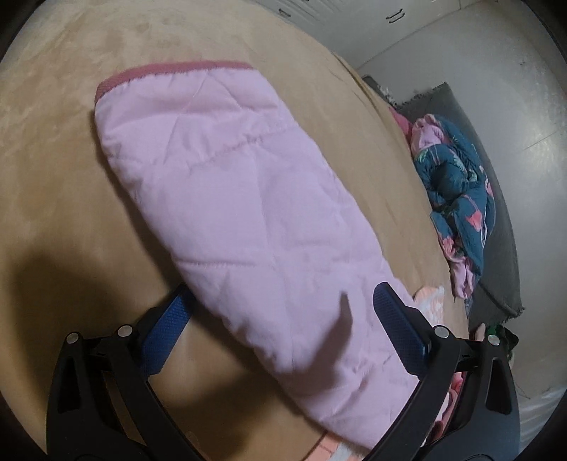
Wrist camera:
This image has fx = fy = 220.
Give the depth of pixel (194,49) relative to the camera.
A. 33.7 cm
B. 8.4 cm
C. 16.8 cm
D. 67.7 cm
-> C.
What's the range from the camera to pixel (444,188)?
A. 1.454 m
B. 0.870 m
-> B.
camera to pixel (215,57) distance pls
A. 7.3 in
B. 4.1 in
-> A.
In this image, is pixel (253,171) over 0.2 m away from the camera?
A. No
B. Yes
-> A.
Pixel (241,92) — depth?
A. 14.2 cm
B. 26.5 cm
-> A.
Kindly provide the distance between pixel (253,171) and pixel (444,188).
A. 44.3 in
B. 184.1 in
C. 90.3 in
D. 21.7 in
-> A.
